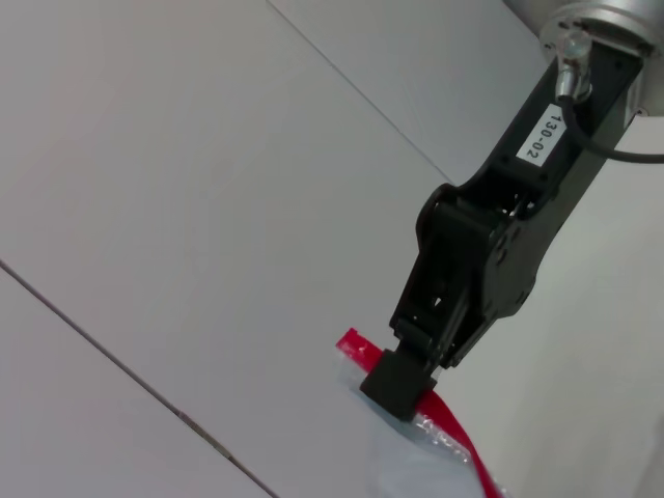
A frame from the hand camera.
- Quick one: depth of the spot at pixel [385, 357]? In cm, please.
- It's roughly 22.8 cm from the lens.
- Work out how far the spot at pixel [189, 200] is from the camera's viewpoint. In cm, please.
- The spot at pixel [189, 200] sits about 47.7 cm away.
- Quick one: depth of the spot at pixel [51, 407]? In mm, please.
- Around 375 mm.
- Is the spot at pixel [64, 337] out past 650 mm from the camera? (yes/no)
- no
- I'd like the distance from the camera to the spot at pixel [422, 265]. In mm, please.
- I'd say 208 mm.
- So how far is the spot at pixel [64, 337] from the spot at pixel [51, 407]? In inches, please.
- Straight line: 1.7 in.
